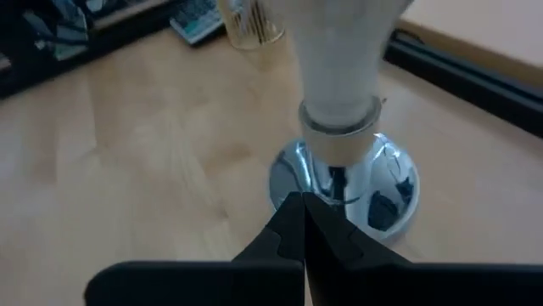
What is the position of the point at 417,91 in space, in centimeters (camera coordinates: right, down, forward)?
(13.0, -5.7, 25.0)

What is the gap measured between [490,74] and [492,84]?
11 millimetres

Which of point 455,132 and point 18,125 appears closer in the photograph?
point 455,132

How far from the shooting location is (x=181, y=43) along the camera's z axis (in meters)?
0.413

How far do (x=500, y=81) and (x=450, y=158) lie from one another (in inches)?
3.04

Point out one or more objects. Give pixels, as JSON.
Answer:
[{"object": "round silver socket disc", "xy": [344, 187]}]

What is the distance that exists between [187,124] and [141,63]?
0.183 metres

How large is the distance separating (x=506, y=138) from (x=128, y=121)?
35.4 cm

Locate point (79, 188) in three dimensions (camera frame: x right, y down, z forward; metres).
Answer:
(-0.183, 0.032, 0.256)

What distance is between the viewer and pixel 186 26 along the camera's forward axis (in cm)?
41.5

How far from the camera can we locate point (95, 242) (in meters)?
0.214

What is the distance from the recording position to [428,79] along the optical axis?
0.820ft

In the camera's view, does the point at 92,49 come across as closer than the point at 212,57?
No

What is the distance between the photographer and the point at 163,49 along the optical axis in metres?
0.413

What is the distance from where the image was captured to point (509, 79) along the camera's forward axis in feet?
0.694

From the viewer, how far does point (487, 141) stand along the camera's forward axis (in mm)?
203

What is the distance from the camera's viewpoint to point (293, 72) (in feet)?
1.010
